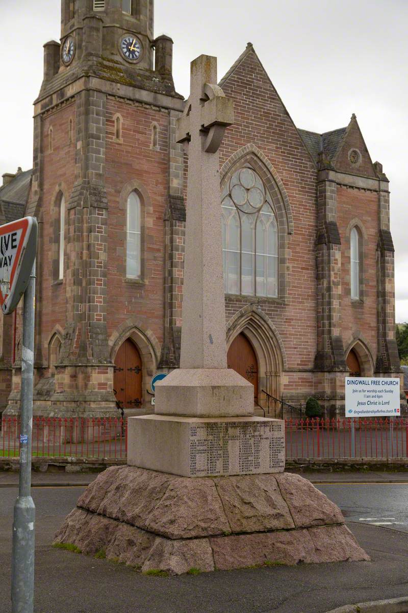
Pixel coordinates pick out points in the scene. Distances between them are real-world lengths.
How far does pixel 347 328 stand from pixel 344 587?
82.8ft

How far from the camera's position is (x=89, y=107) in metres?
24.6

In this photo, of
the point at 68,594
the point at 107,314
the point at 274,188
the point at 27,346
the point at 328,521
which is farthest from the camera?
the point at 274,188

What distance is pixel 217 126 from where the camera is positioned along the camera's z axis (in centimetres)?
851

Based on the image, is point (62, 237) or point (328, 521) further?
point (62, 237)

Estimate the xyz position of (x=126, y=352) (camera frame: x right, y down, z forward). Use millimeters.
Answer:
(-2564, 1532, 25844)

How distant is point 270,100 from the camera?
98.5ft

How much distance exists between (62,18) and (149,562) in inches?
967

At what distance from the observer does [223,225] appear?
28.0m

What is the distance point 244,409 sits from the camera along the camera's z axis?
321 inches

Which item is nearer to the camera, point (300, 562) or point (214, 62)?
point (300, 562)

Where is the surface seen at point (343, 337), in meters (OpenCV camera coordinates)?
(5.60, 1.24, 31.25)

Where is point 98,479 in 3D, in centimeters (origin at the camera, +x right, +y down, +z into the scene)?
(-118, 192, 868)

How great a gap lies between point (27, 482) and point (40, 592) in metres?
2.36

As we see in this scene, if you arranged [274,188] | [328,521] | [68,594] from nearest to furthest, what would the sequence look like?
[68,594]
[328,521]
[274,188]

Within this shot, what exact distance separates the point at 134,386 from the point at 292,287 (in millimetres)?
7872

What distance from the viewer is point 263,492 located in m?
7.69

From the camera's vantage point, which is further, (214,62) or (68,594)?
(214,62)

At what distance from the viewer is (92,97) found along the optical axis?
24.7m

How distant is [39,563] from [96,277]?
1716 cm

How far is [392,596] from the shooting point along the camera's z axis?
21.3 ft

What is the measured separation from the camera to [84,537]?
26.9ft

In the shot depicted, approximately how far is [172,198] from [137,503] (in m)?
19.5
